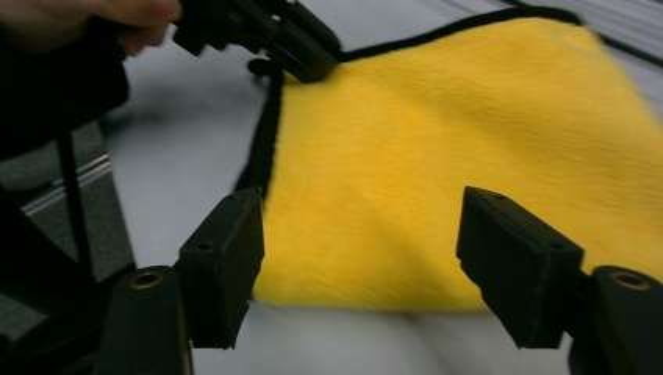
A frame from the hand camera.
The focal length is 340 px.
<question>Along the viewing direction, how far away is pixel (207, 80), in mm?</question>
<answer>roughly 262 mm</answer>
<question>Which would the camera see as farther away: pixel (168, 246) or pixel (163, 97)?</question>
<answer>pixel (163, 97)</answer>
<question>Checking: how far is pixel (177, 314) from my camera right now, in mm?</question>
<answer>roughly 56 mm</answer>
